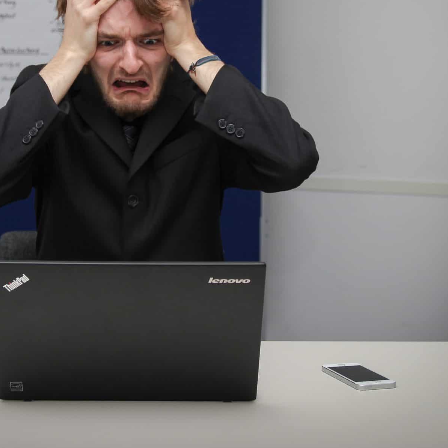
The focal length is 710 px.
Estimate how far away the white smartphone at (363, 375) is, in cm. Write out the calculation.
Edges: (321, 366), (395, 386)
Physical span parallel to the image plane ≈ 13.9 cm
Apparent span = √((395 − 321)² + (386 − 366)²) = 77 px
Depth = focal length × physical span / apparent span = 710 × 13.9 / 77 = 128.2 cm
